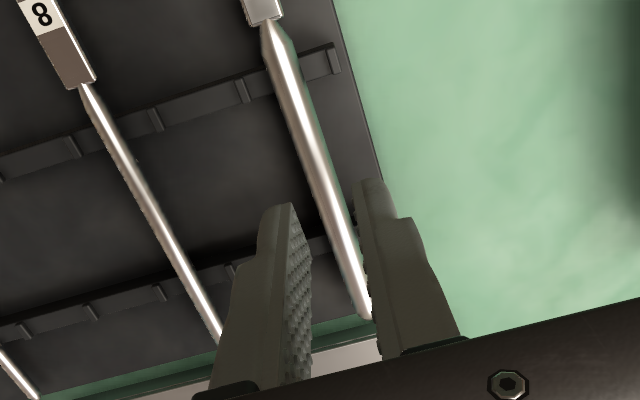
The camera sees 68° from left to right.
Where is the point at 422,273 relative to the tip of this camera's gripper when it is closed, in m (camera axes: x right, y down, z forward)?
(0.018, 0.009, -0.055)

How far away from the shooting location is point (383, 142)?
0.205 metres

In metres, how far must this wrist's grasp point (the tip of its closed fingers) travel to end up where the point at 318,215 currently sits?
0.063

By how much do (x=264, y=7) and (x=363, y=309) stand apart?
13.3cm

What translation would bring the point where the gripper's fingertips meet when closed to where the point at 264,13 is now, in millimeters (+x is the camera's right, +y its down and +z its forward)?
(-22, -69, 7)

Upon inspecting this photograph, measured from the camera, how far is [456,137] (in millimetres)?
204

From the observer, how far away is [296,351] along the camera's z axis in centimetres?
10.3

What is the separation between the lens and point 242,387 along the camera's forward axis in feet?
0.265

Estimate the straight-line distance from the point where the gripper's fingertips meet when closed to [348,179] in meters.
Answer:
0.058

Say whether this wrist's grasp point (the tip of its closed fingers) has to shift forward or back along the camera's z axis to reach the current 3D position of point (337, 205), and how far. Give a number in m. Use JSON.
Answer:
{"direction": "forward", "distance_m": 0.037}

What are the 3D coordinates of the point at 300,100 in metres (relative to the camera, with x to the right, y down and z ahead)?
(-0.007, -0.036, 0.170)

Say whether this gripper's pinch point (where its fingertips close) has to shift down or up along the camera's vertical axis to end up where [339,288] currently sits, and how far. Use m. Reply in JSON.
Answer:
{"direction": "down", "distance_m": 0.038}

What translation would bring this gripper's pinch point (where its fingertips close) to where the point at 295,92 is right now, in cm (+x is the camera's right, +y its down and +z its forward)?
(-1.2, -4.4, 1.6)

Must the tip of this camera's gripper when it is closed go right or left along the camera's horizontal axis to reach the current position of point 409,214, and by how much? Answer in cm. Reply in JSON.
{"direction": "right", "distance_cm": 3.9}

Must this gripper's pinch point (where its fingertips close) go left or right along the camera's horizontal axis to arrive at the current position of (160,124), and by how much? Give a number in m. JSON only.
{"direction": "left", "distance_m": 0.065}

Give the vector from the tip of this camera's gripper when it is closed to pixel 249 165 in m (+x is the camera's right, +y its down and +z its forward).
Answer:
(-0.034, -0.021, 0.051)

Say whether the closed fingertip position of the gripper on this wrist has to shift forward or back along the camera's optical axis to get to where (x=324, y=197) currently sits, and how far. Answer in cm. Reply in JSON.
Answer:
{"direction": "forward", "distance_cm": 3.5}

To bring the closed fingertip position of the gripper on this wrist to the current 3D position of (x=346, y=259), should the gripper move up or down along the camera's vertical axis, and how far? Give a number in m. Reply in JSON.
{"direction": "down", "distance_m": 0.020}
